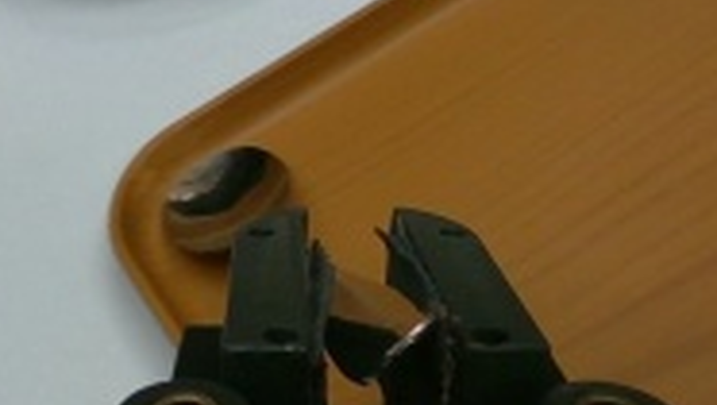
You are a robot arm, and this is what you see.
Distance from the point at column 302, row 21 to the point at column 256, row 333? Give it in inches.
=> 8.4
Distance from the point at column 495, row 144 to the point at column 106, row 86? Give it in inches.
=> 5.2
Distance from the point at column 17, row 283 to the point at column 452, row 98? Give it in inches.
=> 5.3
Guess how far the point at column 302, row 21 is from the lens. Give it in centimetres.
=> 28.1
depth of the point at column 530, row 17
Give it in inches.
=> 10.2
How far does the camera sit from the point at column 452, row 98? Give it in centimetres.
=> 24.2
